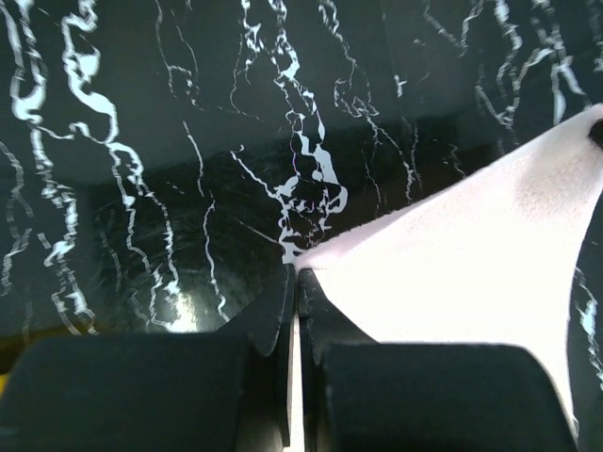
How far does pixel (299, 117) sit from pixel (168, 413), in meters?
Estimated: 0.256 meters.

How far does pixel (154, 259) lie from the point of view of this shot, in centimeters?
Approximately 26.1 centimeters.

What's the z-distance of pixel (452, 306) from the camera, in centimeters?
Estimated at 26.7 centimeters.

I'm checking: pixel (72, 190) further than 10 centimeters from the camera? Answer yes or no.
Yes

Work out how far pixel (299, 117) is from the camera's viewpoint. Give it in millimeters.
Estimated at 267 millimeters.

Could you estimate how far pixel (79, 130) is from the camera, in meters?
0.252 meters from the camera.

